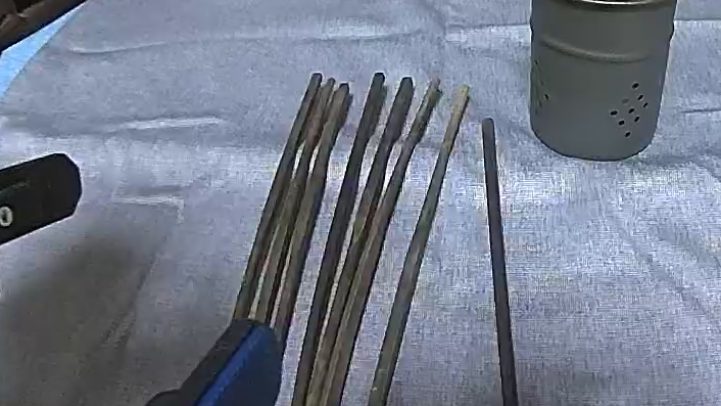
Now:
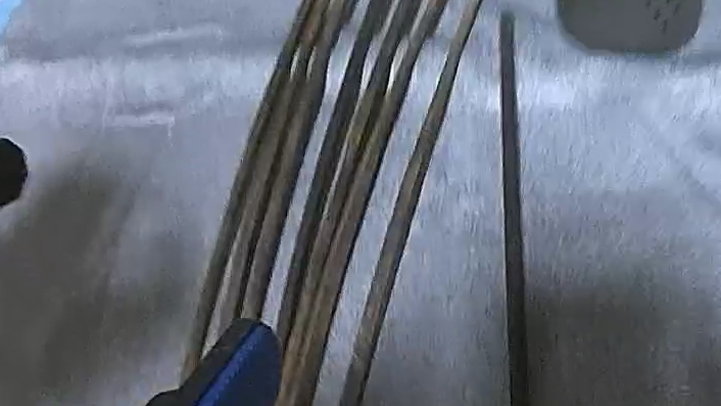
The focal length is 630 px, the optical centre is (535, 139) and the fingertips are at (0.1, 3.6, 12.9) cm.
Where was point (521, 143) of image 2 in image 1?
[504, 233]
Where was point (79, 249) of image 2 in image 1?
[94, 313]
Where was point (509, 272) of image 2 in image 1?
[499, 340]
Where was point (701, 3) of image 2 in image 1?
[657, 112]
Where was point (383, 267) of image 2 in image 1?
[389, 337]
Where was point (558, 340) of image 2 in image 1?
[543, 395]
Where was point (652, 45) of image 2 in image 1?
[615, 150]
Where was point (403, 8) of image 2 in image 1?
[395, 114]
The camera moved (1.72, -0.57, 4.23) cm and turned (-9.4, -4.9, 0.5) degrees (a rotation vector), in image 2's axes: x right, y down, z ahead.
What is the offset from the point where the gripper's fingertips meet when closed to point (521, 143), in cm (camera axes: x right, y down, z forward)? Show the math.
Same point in image 1: (504, 233)
Lens distortion: small
With the camera's turn undone = (504, 233) rotated by (9.4, 4.9, -0.5) degrees = (558, 129)
Parallax in x = 558 − 521 = 37 px
Pixels from centre = 558 − 535 = 23 px
Depth = (focal length × move right − pixels from centre × move ahead) / parallax = (630 × 1.72 − 23 × 4.23) / 37 = (1083.6 − 97.29) / 37 = 986.31 / 37 = 26.7 cm
Right of the camera = (x − centre x) × depth / focal length = (521 − 535) × 26.7 / 630 = -0.6 cm
Down from the camera = (y − centre y) × depth / focal length = (143 − 139) × 26.7 / 630 = 0.2 cm
Offset = (right, down, depth) − fingertips = (-0.6, 0.2, 26.7) − (0.1, 3.6, 12.9) = (-0.7, -3.4, 13.8) cm
If I closed now, would that point be between the fingertips? no
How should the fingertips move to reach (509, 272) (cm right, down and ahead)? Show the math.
Same point in image 1: (499, 340)
Lens distortion: small
With the camera's turn undone = (499, 340) rotated by (9.4, 4.9, -0.5) degrees = (555, 231)
Parallax in x = 555 − 509 = 46 px
Pixels from centre = 555 − 535 = 20 px
Depth = (focal length × move right − pixels from centre × move ahead) / parallax = (630 × 1.72 − 20 × 4.23) / 46 = (1083.6 − 84.6) / 46 = 999 / 46 = 21.7 cm
Right of the camera = (x − centre x) × depth / focal length = (509 − 535) × 21.7 / 630 = -0.9 cm
Down from the camera = (y − centre y) × depth / focal length = (272 − 139) × 21.7 / 630 = 4.6 cm
Offset = (right, down, depth) − fingertips = (-0.9, 4.6, 21.7) − (0.1, 3.6, 12.9) = (-1.0, 1.0, 8.8) cm
If I closed now, would that point be between the fingertips? no
